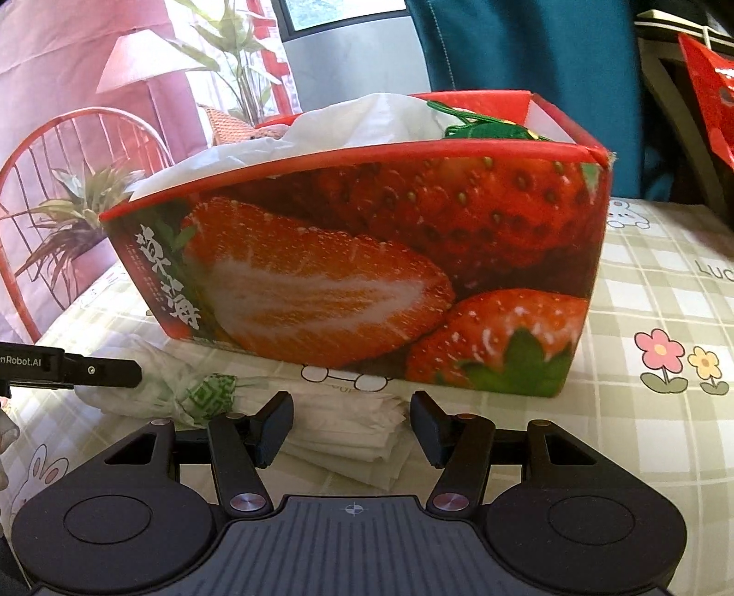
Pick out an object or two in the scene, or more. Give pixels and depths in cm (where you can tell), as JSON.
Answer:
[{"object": "plaid bed cover", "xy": [666, 298]}, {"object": "crumpled white-and-green bag", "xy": [182, 390], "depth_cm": 16.7}, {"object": "red strawberry-print box", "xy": [367, 252], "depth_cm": 14.0}, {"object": "red plastic bag", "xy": [708, 91]}, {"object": "teal curtain", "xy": [528, 44]}, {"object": "printed wall hanging", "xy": [90, 114], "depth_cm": 38.9}]

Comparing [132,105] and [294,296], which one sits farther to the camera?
[132,105]

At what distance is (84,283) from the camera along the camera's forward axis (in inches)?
17.65

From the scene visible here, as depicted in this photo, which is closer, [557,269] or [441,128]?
[557,269]

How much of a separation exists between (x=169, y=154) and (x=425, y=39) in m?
0.530

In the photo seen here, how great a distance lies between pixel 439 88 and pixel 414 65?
1560 mm

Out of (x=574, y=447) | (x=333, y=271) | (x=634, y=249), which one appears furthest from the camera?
(x=634, y=249)

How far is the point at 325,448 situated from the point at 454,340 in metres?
0.079

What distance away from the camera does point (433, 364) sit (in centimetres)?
17.1

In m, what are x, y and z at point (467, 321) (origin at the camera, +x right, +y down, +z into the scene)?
(0.043, 0.010, 0.145)

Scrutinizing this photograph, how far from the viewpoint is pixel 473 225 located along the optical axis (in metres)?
0.116

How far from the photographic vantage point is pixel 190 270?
19.0 cm

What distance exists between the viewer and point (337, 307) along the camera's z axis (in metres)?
0.167

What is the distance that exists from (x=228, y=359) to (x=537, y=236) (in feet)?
0.698

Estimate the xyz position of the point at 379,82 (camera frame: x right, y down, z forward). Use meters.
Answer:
(0.081, -1.185, 1.623)

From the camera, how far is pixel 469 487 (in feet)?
0.195

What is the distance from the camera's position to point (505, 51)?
0.305 m

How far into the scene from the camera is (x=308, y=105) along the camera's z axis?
173.2 cm
